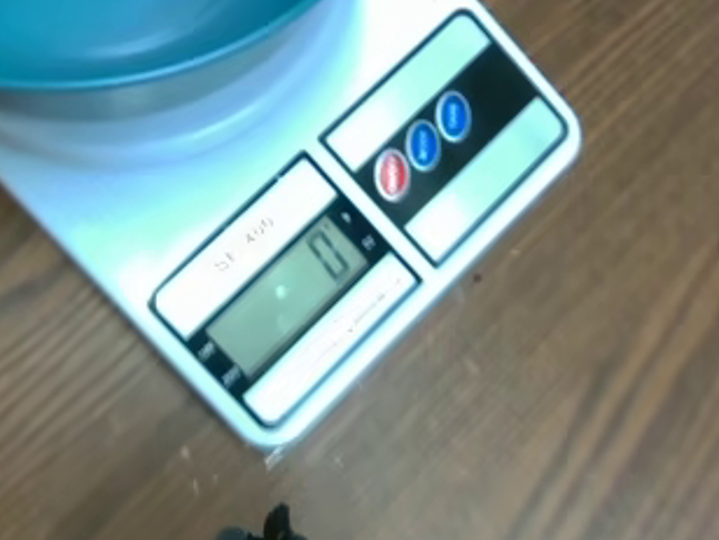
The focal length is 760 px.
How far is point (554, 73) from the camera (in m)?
0.27
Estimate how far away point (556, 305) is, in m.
0.26
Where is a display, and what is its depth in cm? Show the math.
Position in the image: (285, 298)
Edges: (226, 355), (348, 239)
Size in pixels = √((348 - 226)² + (355 - 239)²) = 168 px
Real size ≈ 5.2 cm
Depth = focal length · real size / size in pixels = 760 · 5.2 / 168 = 23.5 cm
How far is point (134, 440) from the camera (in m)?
0.24
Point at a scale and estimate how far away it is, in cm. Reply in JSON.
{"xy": [276, 211], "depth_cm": 23.3}
